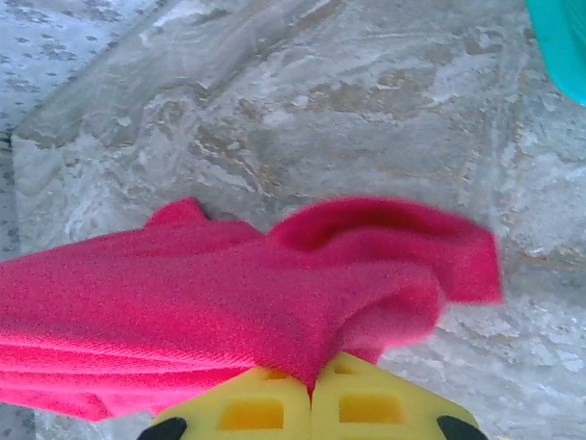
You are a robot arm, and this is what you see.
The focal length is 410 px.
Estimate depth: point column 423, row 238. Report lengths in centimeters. 30.3 cm
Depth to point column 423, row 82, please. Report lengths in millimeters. 325 mm
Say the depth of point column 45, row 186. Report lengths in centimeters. 67.9 cm
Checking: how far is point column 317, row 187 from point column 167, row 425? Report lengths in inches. 12.9 in
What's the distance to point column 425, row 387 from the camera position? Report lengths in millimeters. 318 mm
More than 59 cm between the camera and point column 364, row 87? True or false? False
